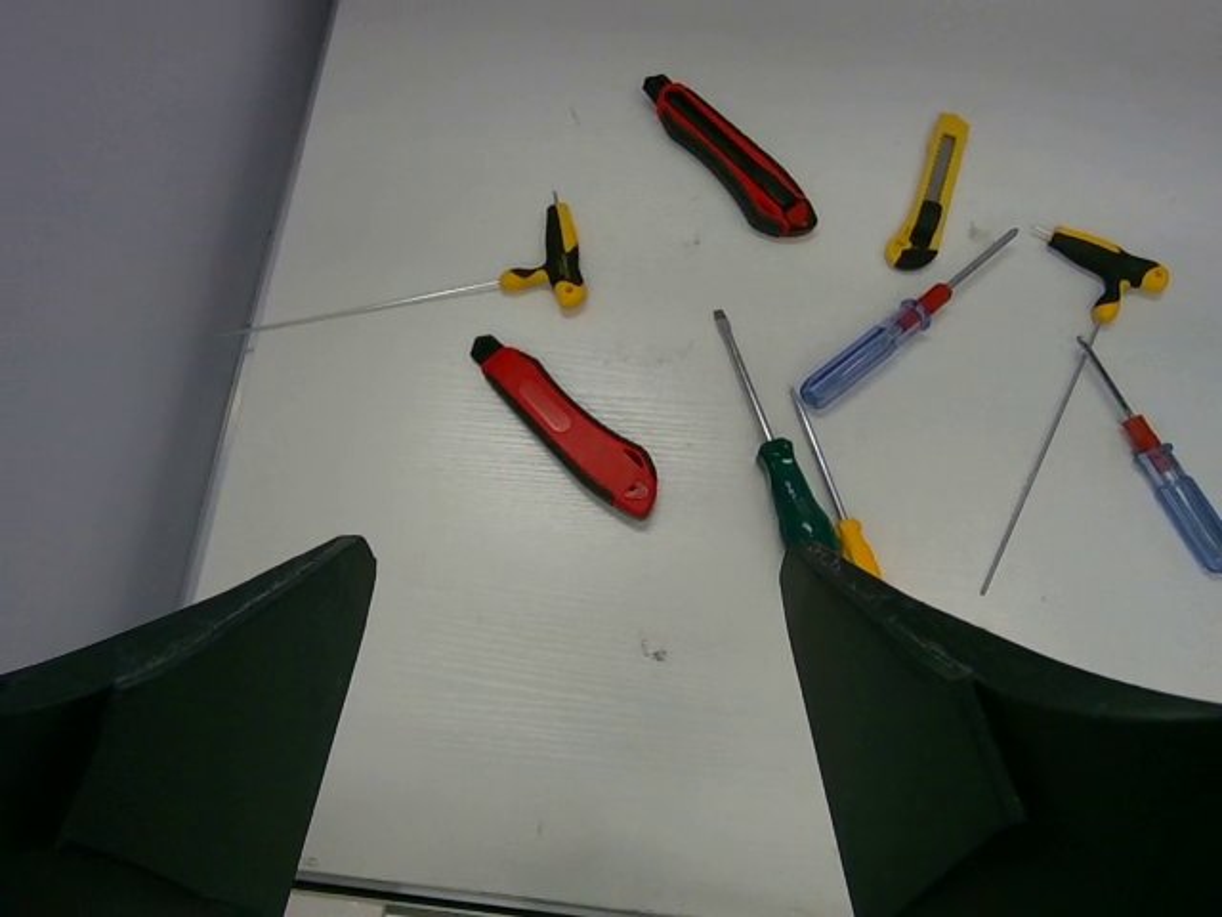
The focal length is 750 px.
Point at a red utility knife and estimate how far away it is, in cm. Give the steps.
Pixel: (613, 467)
Endpoints: (471, 350), (654, 500)
Apparent size = √((654 - 471)² + (500 - 350)²) = 237 px
Physical size ≈ 15.4 cm
Distance from the camera = focal length × physical size / apparent size = 750 × 15.4 / 237 = 48.7 cm
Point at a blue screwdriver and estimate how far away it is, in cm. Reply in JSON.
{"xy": [881, 342], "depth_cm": 46.9}
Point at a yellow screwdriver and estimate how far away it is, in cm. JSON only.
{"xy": [850, 530], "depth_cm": 44.2}
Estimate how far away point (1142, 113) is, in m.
0.523
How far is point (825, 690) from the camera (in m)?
0.124
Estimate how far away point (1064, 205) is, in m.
0.506
